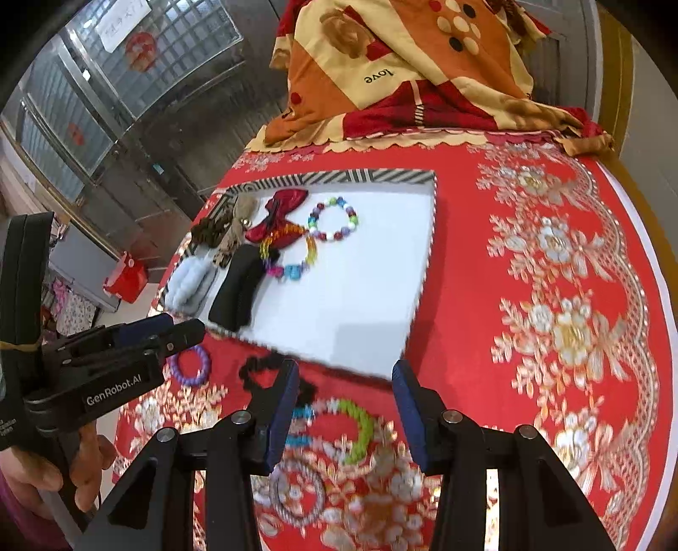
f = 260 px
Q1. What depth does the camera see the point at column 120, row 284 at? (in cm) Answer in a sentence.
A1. The distance from the camera to the point at column 120, row 284 is 172.6 centimetres.

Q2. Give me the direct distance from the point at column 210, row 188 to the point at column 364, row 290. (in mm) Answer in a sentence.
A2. The distance of the point at column 210, row 188 from the point at column 364, row 290 is about 1114 millimetres.

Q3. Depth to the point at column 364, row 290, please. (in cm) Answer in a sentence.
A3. The point at column 364, row 290 appears at a camera distance of 25.1 centimetres.

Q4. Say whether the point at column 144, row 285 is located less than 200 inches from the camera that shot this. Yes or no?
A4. Yes.

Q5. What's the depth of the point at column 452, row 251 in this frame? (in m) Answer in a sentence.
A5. In camera coordinates, the point at column 452, row 251 has a depth of 0.247 metres.

